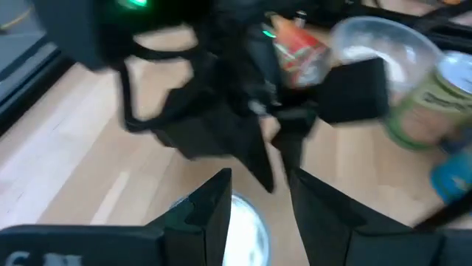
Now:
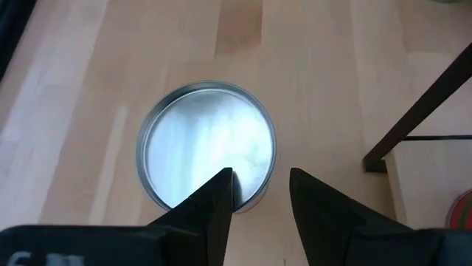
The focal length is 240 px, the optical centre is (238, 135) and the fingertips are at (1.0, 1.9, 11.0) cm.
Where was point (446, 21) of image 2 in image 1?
[411, 165]
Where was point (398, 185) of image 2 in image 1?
out of view
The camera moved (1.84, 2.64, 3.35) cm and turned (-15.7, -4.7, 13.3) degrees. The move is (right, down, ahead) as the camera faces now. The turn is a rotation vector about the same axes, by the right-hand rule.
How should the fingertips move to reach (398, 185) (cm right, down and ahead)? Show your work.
Same point in image 1: out of view, so can't triangulate
Depth ≈ 14.8 cm
Right of the camera = (x - centre x) × depth / focal length = (398 - 238) × 14.8 / 240 = 9.9 cm
Down from the camera = (y - centre y) × depth / focal length = (185 - 135) × 14.8 / 240 = 3.1 cm
From the fingertips = (right, down, depth) - fingertips = (9.9, 3.1, 14.8) - (1.0, 1.9, 11.0) = (8.9, 1.2, 3.8) cm
Is that point where the fingertips would close? no
